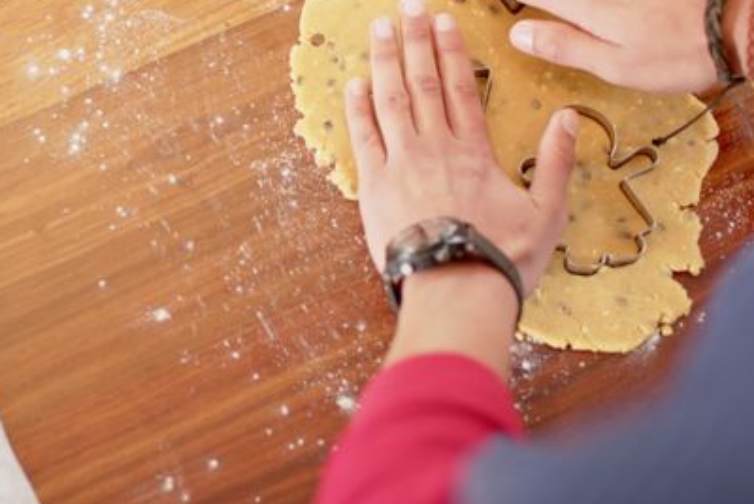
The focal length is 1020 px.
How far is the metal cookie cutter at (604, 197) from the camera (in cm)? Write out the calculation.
Edge pixels: (590, 106), (579, 276)
Physical span across the view: about 15.0 cm
Apparent span = sqrt((590 - 579)^2 + (276 - 106)^2) = 170 px
Distance from the camera = focal length * physical span / apparent span = 1020 * 15.0 / 170 = 90.0 cm
